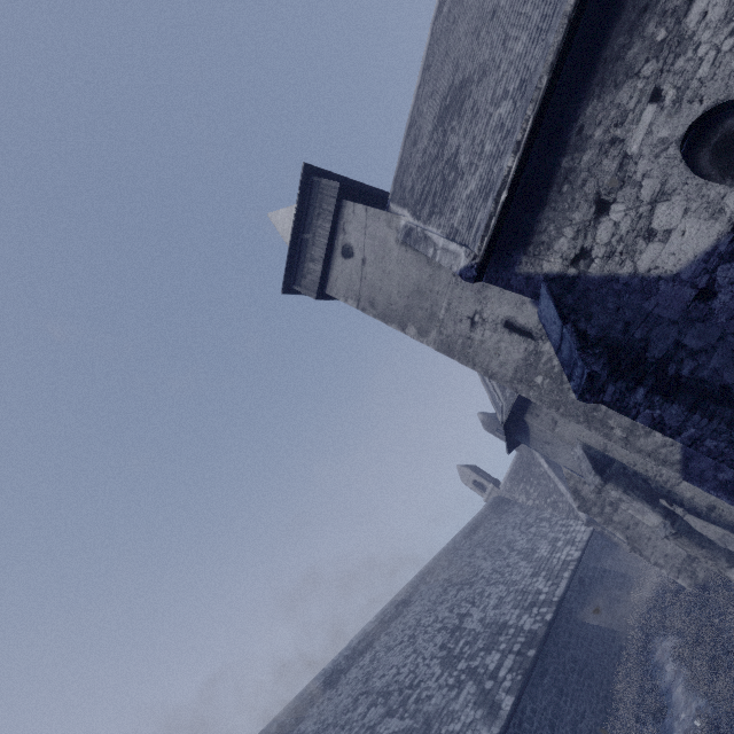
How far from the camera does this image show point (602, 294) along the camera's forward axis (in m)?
5.14

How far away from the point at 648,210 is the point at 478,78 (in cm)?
464

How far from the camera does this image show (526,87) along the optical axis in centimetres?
557

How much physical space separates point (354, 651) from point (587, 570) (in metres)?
11.9

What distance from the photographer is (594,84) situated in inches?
196

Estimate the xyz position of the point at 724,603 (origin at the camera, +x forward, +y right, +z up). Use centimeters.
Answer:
(970, 945, -626)

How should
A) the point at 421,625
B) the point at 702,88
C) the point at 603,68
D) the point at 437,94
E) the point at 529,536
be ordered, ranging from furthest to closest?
1. the point at 529,536
2. the point at 421,625
3. the point at 437,94
4. the point at 603,68
5. the point at 702,88

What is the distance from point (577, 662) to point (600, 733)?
2.05 metres

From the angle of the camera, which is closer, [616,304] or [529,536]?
[616,304]

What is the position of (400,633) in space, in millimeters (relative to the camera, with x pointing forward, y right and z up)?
(17719, 1633, -12874)

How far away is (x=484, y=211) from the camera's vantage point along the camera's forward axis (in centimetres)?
600

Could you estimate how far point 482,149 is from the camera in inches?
263

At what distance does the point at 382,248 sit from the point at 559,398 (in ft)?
20.6

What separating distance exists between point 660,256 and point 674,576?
12784mm

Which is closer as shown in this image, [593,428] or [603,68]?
[603,68]

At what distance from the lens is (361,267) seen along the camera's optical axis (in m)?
11.5

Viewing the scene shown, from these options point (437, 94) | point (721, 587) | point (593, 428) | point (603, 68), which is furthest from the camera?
point (721, 587)

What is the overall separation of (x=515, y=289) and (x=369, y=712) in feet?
53.3

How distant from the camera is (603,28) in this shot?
4.82m

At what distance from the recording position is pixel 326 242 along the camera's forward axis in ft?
39.8

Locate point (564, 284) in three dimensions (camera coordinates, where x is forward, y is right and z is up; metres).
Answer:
(5.40, 2.91, 1.21)

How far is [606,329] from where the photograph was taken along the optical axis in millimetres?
4805

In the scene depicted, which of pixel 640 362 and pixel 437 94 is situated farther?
pixel 437 94
